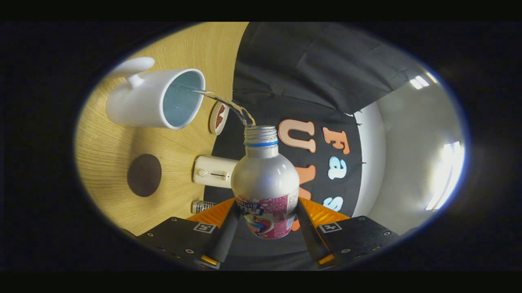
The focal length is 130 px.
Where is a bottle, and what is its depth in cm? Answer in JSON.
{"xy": [265, 176], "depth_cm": 10.3}
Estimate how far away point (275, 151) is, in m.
0.11
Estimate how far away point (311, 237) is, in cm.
7.5
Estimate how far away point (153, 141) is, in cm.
17.5
